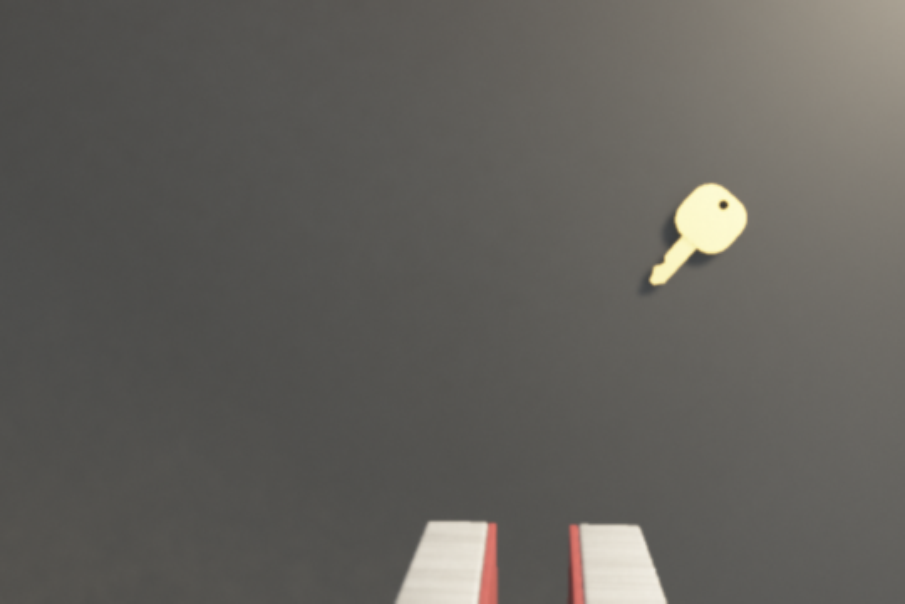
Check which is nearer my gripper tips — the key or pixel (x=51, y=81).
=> The key.
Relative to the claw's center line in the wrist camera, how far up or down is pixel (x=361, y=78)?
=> Up: 6.4cm.
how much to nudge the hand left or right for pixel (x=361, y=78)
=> Left: 7.3cm.
